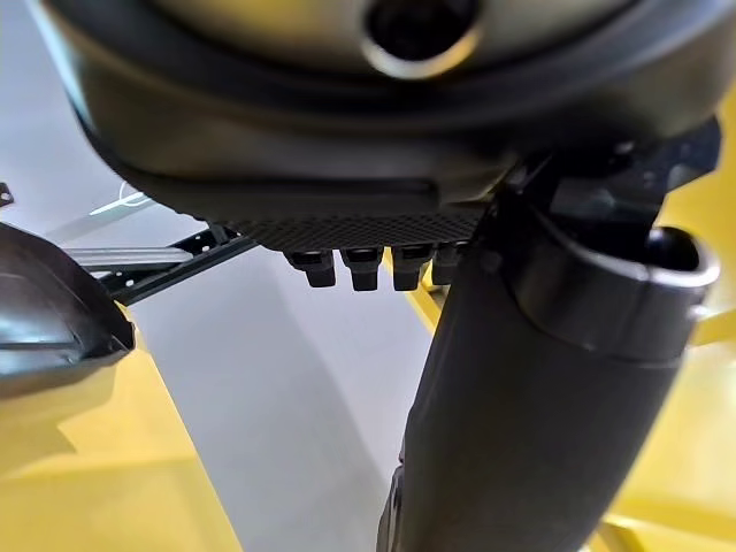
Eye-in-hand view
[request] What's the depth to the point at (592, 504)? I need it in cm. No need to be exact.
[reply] 7 centimeters, roughly.
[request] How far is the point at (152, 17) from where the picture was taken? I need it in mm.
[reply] 41 millimeters from the camera.
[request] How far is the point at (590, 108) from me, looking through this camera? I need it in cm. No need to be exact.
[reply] Estimated at 5 centimeters.
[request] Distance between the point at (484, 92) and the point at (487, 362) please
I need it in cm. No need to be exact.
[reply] Around 4 centimeters, point to point.
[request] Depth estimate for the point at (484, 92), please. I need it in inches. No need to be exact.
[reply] Approximately 2 inches.
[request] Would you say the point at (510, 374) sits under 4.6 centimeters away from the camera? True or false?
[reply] false
